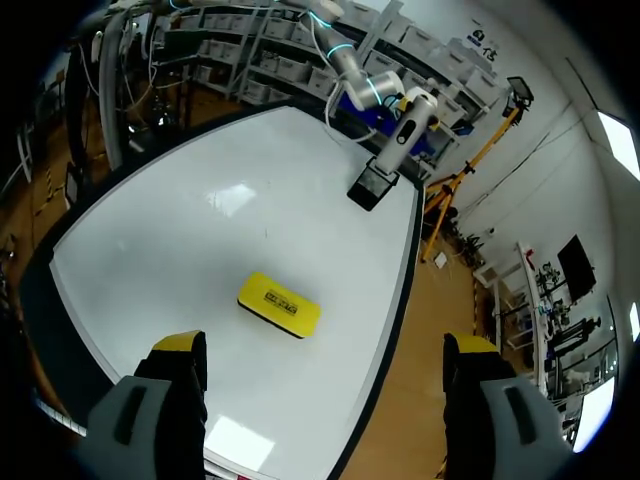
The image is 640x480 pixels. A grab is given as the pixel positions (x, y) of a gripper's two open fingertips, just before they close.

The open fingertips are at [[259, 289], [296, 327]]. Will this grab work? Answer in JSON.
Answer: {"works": false, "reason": "too_narrow"}

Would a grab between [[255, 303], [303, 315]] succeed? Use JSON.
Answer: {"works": false, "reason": "too_narrow"}

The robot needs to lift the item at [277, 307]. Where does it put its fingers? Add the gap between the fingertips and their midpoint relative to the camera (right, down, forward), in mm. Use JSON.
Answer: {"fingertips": [[263, 331], [288, 286]], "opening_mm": 78, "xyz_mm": [-68, 88, 277]}

